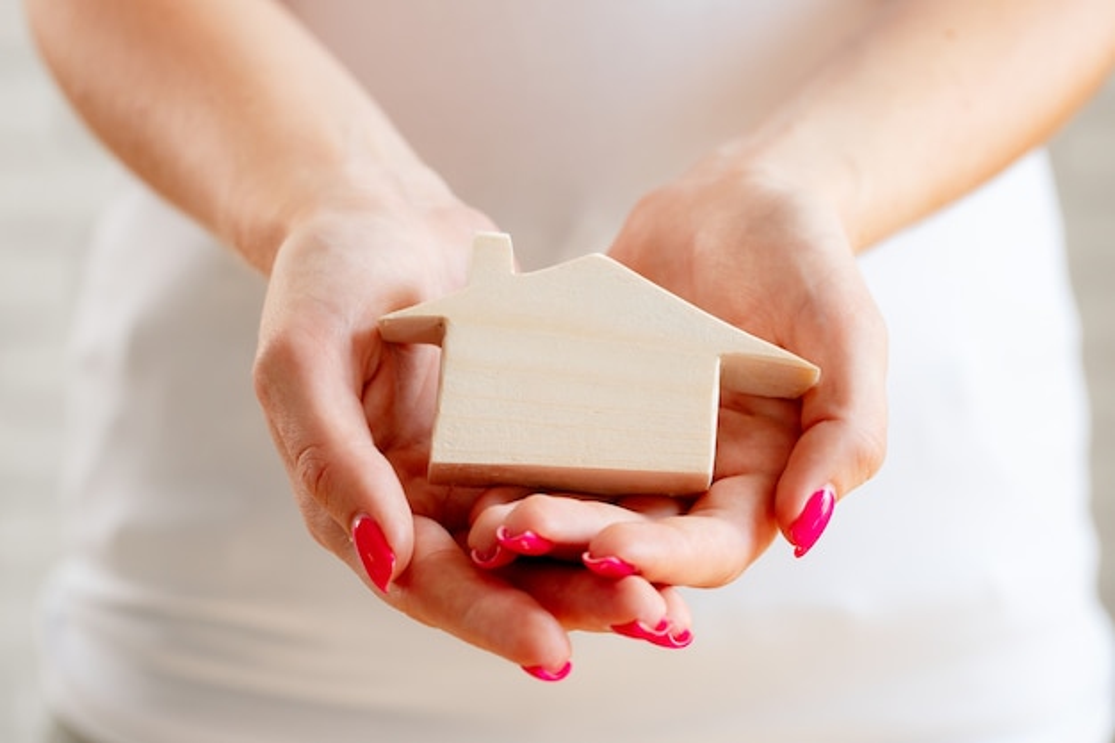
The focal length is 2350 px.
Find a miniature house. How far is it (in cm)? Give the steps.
Location: (583, 376)
Endpoints: (383, 337), (800, 394)
Size in the image = √((800 - 383)² + (394 - 337)²) = 421 px
Real size ≈ 10.2 cm
Distance = focal length · real size / size in the image = 2350 · 10.2 / 421 = 56.9 cm
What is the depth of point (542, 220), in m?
0.686
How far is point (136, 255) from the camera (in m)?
0.727
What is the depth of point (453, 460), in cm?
55.2
